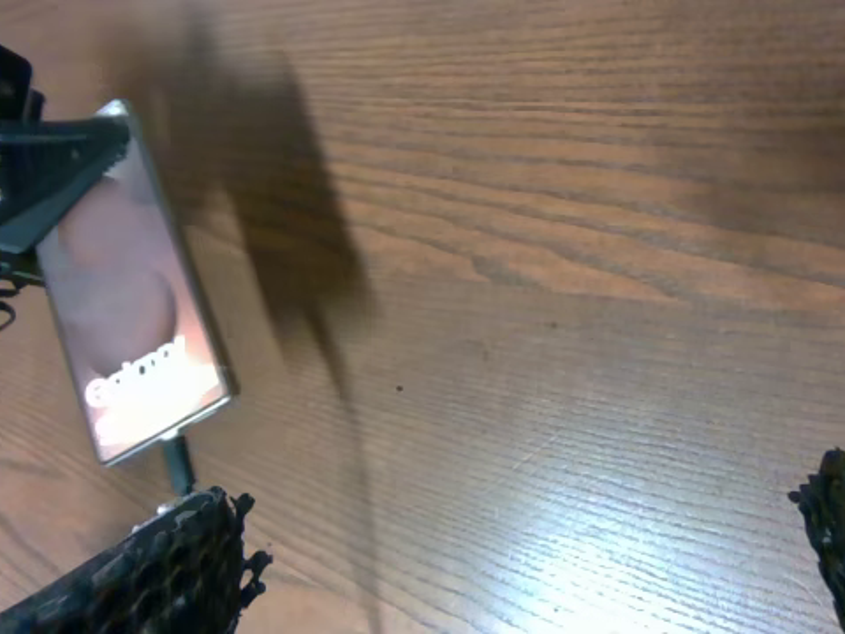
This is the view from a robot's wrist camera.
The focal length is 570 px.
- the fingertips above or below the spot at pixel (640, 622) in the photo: above
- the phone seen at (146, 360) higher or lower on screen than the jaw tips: higher
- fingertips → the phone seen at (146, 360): 23 centimetres
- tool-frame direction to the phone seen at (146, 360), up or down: down
